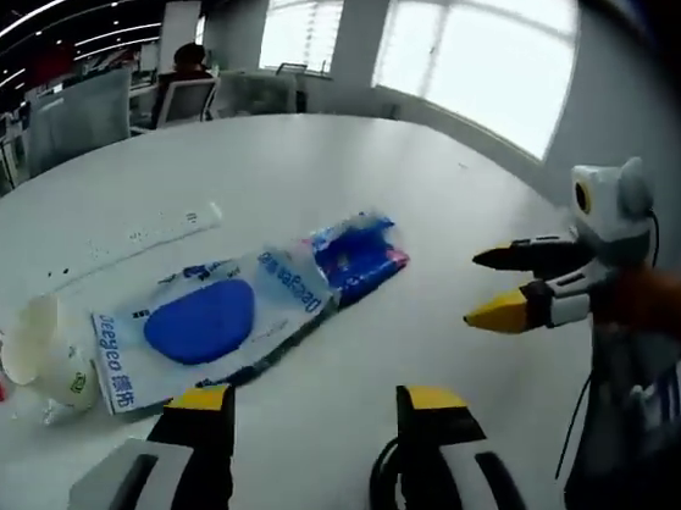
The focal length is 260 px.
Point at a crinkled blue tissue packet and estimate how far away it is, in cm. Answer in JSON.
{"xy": [361, 253], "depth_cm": 29.7}
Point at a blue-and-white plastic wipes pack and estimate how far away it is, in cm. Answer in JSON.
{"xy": [199, 327], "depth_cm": 20.2}
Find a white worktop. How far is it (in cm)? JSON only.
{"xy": [314, 175], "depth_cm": 45.9}
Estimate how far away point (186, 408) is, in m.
0.075
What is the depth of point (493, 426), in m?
0.177
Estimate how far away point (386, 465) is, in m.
0.151
